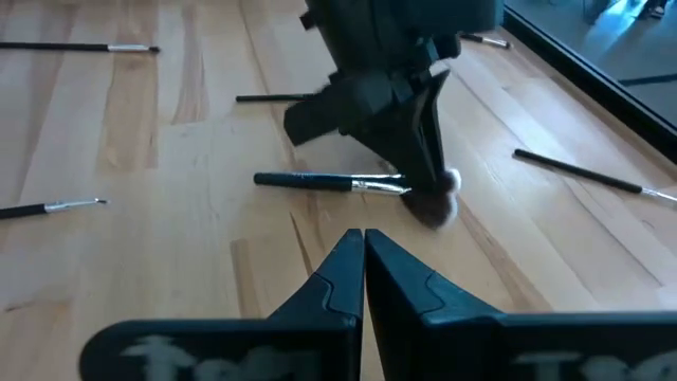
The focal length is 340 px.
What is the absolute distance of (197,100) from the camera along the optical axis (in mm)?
317

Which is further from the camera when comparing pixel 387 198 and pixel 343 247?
pixel 387 198

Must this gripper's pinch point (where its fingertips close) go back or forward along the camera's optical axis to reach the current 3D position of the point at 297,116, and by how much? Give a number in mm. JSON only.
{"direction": "forward", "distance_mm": 72}

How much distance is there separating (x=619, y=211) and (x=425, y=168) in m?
0.176

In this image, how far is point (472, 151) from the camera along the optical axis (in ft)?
1.009

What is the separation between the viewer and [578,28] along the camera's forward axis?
255.2 cm

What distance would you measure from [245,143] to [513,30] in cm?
40.5

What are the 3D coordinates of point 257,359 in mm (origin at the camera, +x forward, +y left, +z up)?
(34, 8, -17)

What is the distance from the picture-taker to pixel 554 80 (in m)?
0.399

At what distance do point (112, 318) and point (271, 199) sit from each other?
0.118m

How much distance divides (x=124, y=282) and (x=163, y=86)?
0.199m

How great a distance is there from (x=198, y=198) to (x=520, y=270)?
23.1 centimetres

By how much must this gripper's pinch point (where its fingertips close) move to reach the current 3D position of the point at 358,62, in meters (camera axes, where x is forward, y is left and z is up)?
(0.099, -0.002, 0.094)

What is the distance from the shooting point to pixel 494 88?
377mm

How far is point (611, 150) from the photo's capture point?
1.071 ft

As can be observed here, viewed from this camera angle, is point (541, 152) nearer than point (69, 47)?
Yes

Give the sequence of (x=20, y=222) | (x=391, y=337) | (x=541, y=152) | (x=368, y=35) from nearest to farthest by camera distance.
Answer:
(x=391, y=337) → (x=368, y=35) → (x=20, y=222) → (x=541, y=152)

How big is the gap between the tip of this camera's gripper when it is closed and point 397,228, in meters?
0.142

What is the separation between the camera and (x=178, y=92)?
1.057 feet

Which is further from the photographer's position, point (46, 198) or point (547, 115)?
point (547, 115)

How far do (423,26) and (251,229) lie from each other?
0.167 metres

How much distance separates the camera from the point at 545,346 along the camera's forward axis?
0.035 metres

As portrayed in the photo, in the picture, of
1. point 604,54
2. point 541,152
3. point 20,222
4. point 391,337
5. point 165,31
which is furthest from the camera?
point 604,54

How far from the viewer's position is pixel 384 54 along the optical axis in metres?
0.203

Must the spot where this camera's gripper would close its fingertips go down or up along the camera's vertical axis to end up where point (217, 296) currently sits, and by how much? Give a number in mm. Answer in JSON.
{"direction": "down", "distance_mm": 46}

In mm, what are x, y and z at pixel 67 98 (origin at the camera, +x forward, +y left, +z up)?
(302, 238, 79)

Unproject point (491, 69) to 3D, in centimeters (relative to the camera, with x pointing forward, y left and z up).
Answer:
(40.4, -18.2, 14.0)
